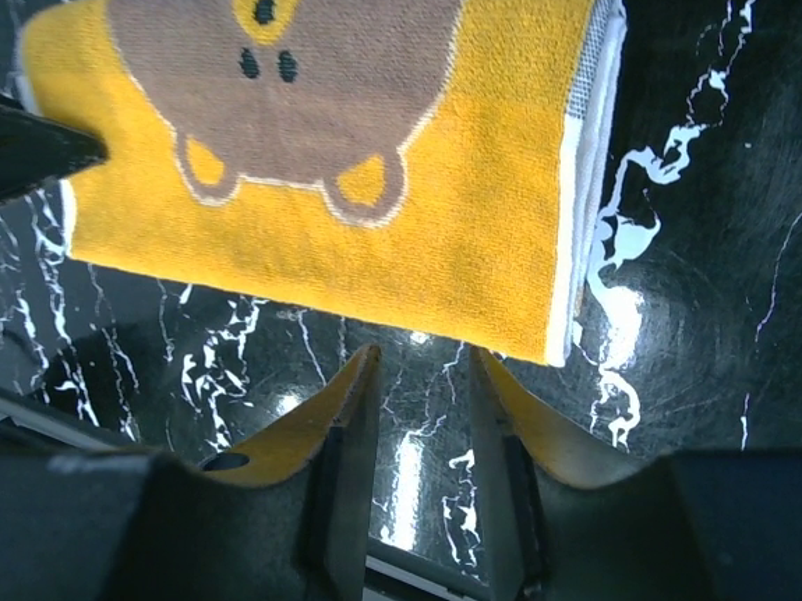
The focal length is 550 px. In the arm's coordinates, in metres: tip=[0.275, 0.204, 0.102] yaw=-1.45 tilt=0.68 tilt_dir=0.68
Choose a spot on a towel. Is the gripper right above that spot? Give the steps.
Towel: at (366, 149)
Where the gripper would land: (491, 292)
Offset right in the picture: about -0.052 m
Offset up in the picture: about 0.052 m
Picture right, in the arm's axes = (cos(yaw), sin(yaw)) = (cos(-1.45), sin(-1.45)) = (0.121, -0.993)
Picture up, in the arm's axes = (-sin(yaw), cos(yaw)) = (0.993, 0.121)
Move = offset right * picture right + offset up * picture up = -0.052 * (0.121, -0.993) + 0.052 * (0.993, 0.121) = (0.045, 0.058) m
Target = tip + move = (0.275, 0.204) + (0.045, 0.058) = (0.320, 0.262) m
Length of the move = sqrt(0.045^2 + 0.058^2) = 0.073 m
Lined up (within 0.02 m)? 0.073 >= 0.02, so no
